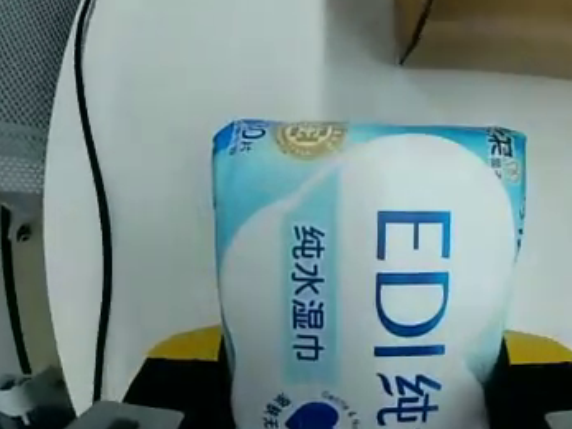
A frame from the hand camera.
Of the two, the spot at pixel [86, 2] and the spot at pixel [361, 345], which one is farther back? the spot at pixel [86, 2]
What is the depth value of the spot at pixel [165, 372] in cm? 8.2 cm
depth from camera for the spot at pixel [358, 243]
Use cm. 7.6 cm
What's the range from the camera to the spot at pixel [251, 76] in cm? 14.0 cm
which of the spot at pixel [531, 122] and the spot at pixel [360, 233] does the camera see from farther away the spot at pixel [531, 122]
The spot at pixel [86, 2] to the spot at pixel [358, 243], how far in cm? 21.5 cm
